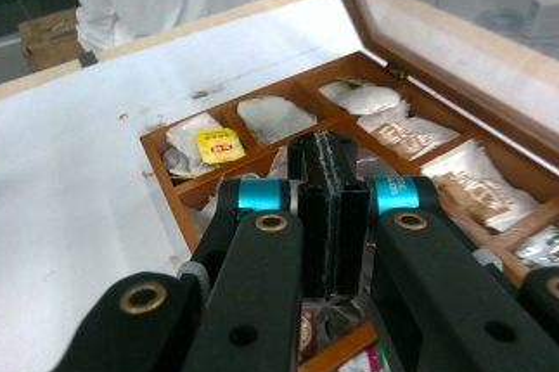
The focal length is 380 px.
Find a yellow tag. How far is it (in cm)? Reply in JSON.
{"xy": [218, 144], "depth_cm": 25.2}
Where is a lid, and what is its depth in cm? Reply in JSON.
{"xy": [532, 49], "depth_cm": 16.8}
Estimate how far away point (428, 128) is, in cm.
25.7
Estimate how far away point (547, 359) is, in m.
0.047
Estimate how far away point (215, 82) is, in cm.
40.3
